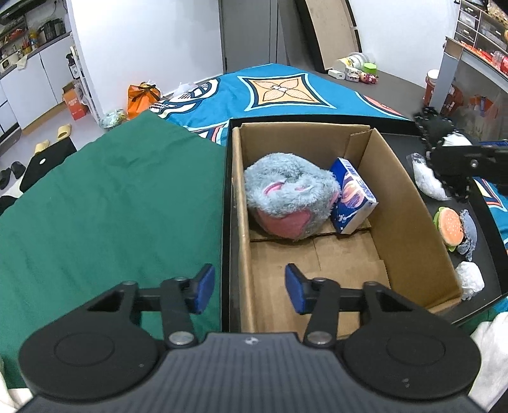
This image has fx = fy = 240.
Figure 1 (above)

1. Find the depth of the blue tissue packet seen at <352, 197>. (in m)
0.228 m.
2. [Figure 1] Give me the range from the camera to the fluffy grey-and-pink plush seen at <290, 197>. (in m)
0.206 m.
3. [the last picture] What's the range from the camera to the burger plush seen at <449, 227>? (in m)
0.229 m.
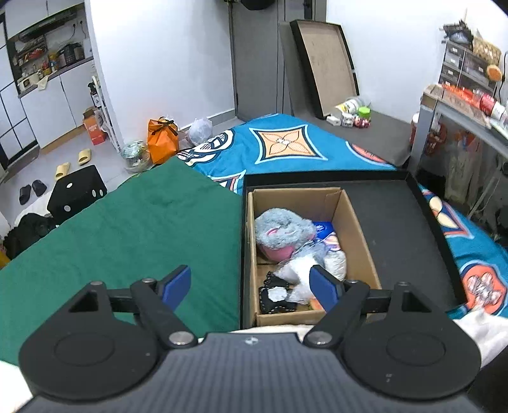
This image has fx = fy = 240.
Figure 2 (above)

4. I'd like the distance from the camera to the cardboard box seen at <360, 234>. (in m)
0.311 m.
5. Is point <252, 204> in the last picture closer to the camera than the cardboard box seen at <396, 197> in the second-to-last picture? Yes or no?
No.
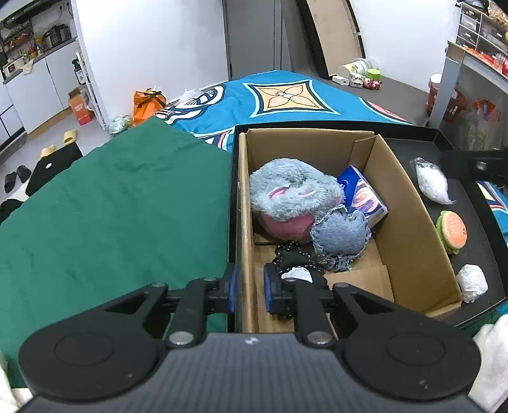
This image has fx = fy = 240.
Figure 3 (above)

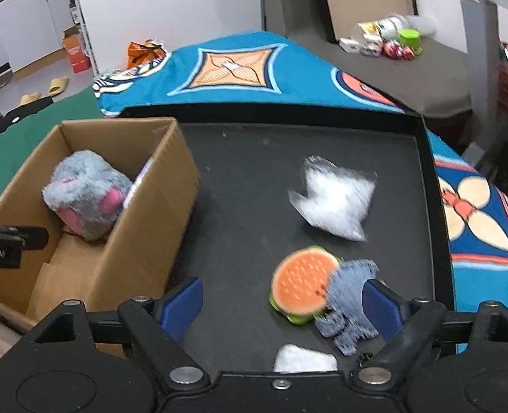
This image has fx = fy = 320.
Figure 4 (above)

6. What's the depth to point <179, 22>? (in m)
1.408 m.
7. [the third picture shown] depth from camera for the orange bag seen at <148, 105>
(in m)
1.138 m.
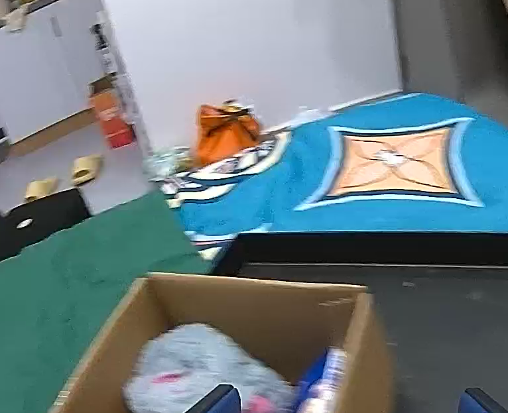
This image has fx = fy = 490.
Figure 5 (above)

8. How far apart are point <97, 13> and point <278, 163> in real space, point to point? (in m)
2.258 m.
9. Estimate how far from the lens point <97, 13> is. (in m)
2.454 m.
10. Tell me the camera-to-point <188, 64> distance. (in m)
1.552 m.
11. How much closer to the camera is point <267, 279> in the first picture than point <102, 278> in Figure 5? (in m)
0.326 m.
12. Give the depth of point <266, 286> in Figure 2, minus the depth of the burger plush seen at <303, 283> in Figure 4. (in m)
0.103 m.
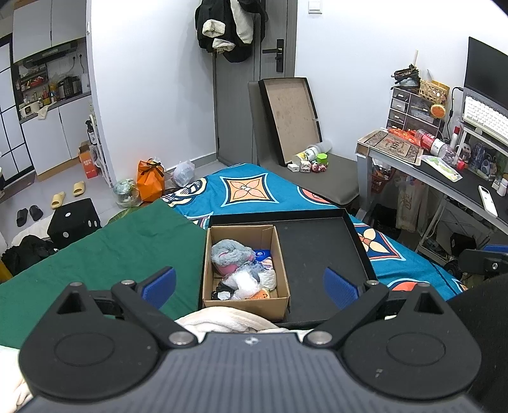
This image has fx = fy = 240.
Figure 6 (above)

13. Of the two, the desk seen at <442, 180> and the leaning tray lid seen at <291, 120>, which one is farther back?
The leaning tray lid.
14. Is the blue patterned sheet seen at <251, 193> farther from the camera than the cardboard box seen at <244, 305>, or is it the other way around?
The blue patterned sheet.
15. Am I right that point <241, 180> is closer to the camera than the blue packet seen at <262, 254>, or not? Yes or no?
No.
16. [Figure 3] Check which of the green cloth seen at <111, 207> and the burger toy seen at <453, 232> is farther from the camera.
The green cloth.
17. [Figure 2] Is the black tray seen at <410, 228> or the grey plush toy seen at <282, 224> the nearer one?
The grey plush toy.
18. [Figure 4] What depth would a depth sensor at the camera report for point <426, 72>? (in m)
0.582 m.
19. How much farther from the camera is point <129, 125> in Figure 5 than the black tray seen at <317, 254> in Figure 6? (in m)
1.555 m.
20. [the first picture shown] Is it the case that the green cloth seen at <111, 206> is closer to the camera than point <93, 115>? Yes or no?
Yes.
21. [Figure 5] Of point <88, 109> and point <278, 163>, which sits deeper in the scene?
Point <88, 109>.
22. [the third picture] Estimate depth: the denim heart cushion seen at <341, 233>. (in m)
0.216 m.
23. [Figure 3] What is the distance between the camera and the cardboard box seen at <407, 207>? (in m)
0.191 m.
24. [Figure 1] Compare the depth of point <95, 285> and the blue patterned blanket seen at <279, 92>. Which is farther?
The blue patterned blanket seen at <279, 92>.
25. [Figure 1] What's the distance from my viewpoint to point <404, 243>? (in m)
0.190 m.
